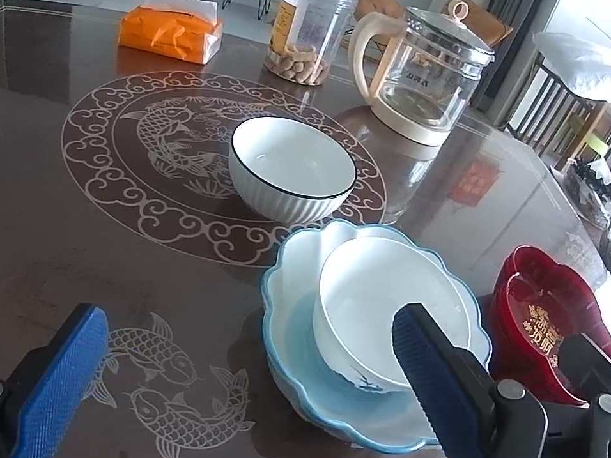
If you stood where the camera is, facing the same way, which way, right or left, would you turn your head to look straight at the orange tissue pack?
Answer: left
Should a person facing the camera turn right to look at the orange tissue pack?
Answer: yes
